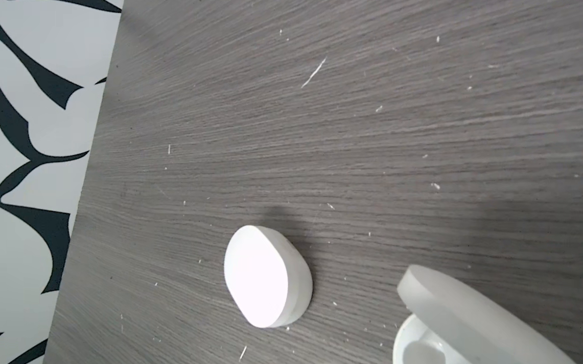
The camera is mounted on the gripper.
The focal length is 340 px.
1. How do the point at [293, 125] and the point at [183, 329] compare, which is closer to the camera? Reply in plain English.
The point at [293, 125] sits closer.
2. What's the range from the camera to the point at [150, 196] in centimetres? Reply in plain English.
Roughly 36.3 centimetres from the viewpoint.
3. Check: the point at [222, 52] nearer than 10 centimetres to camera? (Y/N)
N
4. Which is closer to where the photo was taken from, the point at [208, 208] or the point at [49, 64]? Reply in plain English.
The point at [208, 208] is closer.
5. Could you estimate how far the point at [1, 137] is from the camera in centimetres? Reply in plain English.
The camera is 52.9 centimetres from the point at [1, 137].
